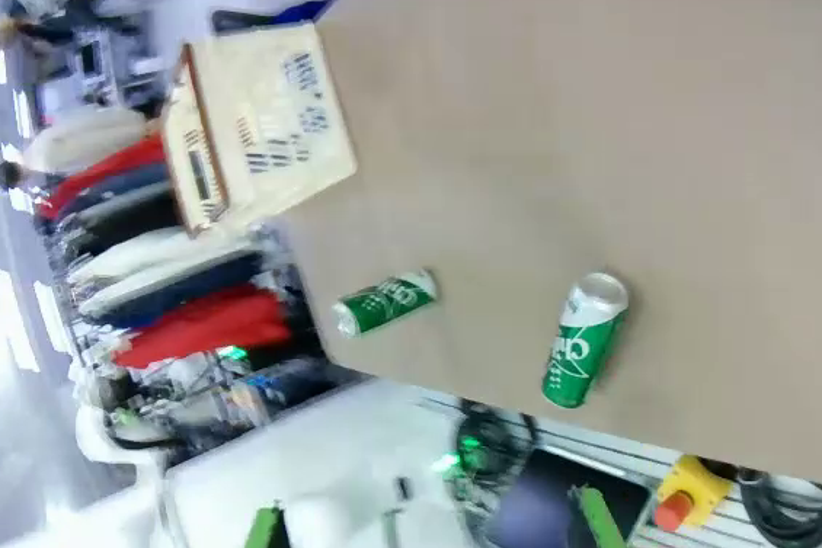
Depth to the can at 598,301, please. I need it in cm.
42.5 cm.

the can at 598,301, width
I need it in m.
0.049 m.

